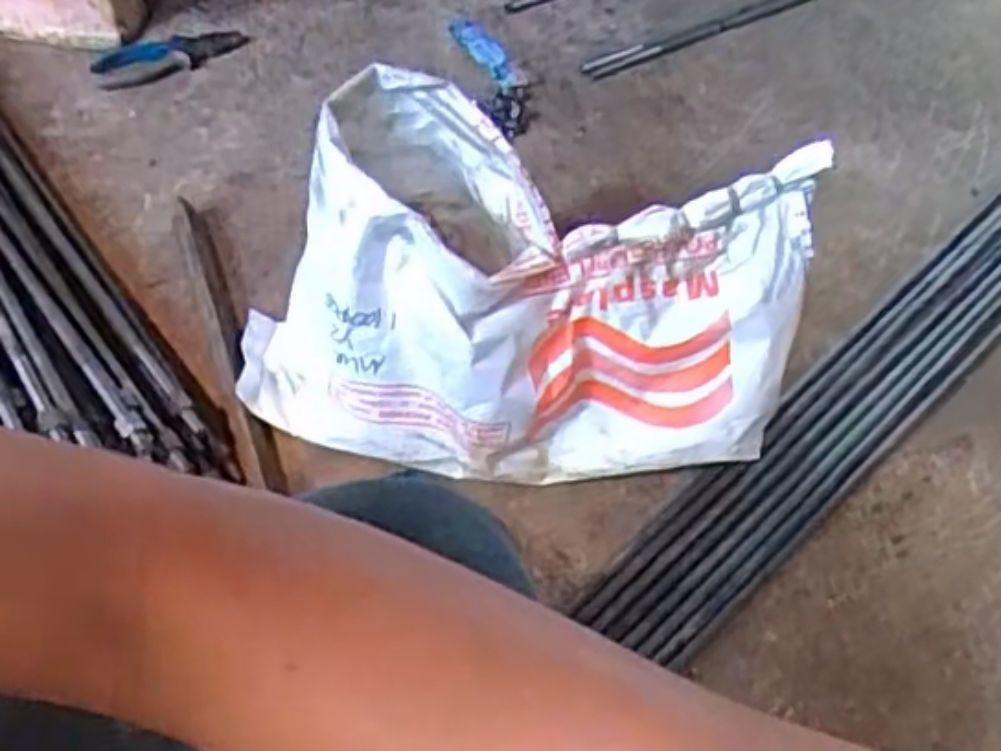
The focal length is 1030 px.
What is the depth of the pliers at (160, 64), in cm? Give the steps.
Edges: (94, 77), (250, 36)
Actual size across the view ≈ 18.8 cm
Size in pixels = √((250 − 94)² + (77 − 36)²) = 161 px
Distance = focal length × actual size ÷ size in pixels = 1030 × 18.8 ÷ 161 = 120.3 cm
